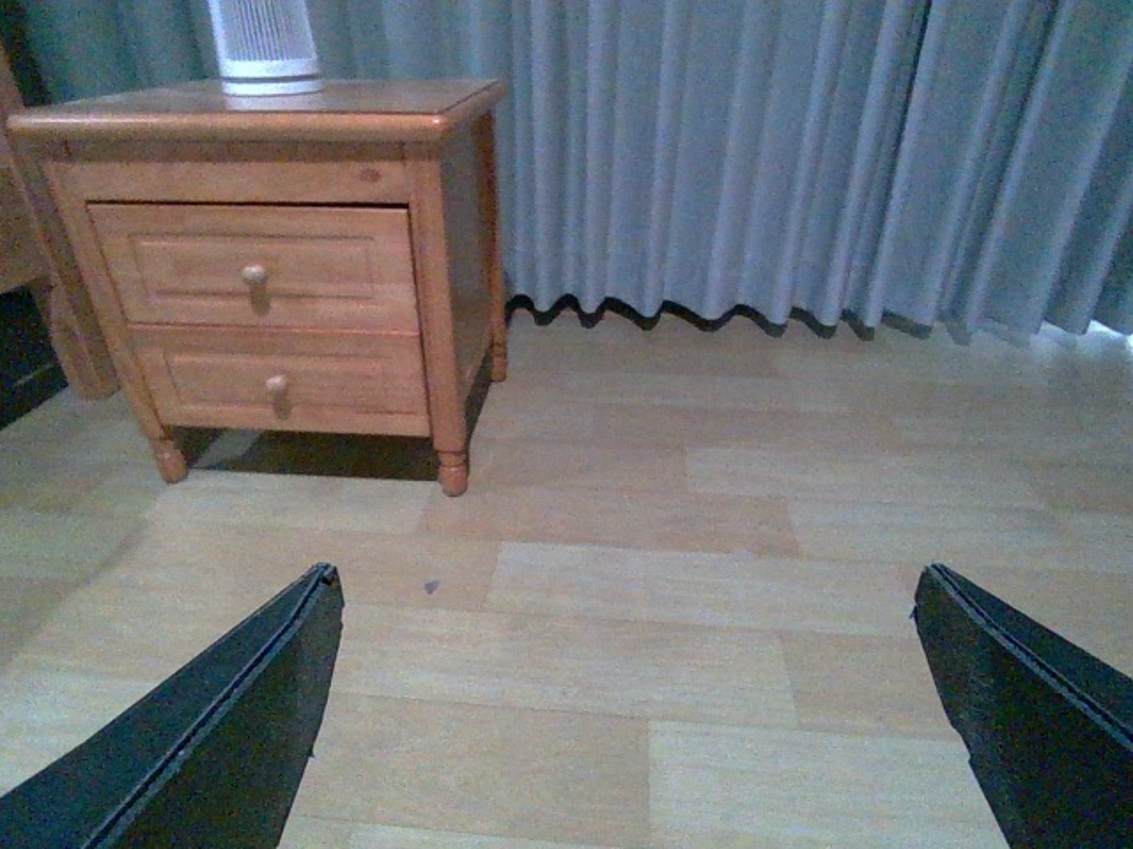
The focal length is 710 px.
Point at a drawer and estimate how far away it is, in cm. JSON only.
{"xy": [245, 266], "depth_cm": 81.1}
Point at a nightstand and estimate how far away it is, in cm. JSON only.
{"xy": [289, 255], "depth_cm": 80.3}
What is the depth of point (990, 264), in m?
1.235
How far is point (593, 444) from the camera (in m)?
1.127
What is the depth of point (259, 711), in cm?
7.8
